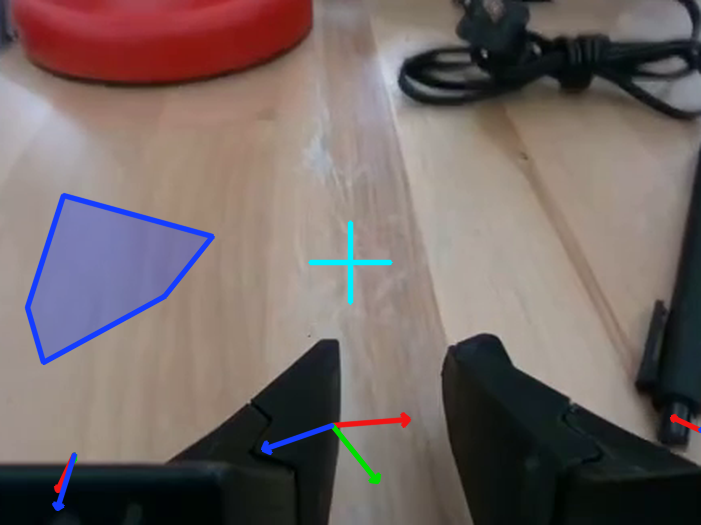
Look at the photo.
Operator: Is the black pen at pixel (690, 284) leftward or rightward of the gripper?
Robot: right
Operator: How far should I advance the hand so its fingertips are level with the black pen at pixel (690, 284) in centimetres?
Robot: around 3 centimetres
